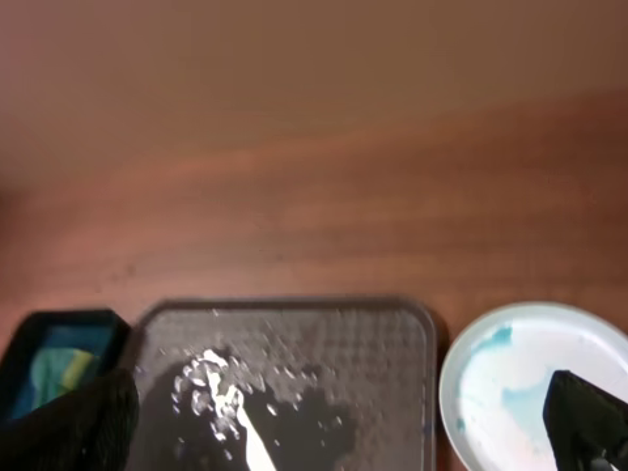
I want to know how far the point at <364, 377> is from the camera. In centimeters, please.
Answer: That's 45.2 centimetres.
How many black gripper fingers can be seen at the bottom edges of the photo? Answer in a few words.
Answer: Two
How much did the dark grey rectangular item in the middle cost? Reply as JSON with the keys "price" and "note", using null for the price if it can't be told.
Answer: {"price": null, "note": "The price can't be told from the photo."}
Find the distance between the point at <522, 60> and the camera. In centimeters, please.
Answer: Approximately 52.7 centimetres.
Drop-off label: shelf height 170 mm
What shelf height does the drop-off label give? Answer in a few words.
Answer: 170 mm
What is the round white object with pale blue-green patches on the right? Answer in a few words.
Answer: A plate
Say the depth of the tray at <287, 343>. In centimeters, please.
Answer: Depth: 50.6 centimetres.
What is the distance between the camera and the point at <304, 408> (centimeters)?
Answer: 45.7 centimetres, roughly.
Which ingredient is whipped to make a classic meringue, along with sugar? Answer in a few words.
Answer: Egg whites
